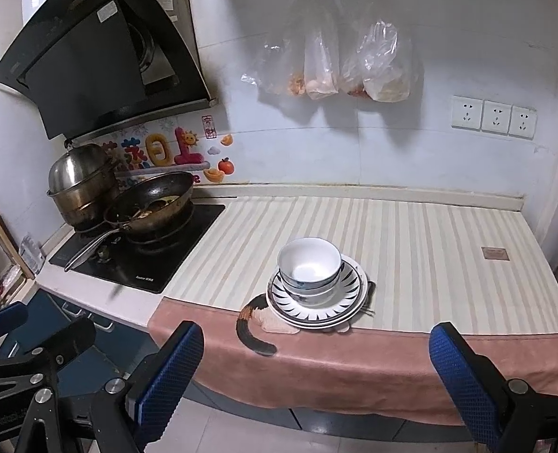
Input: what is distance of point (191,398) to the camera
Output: roughly 43.3 in
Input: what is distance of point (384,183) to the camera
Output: roughly 32.7 in
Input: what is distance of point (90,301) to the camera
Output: roughly 27.3 in
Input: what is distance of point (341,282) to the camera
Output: roughly 22.6 in
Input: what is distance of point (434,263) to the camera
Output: roughly 23.7 in
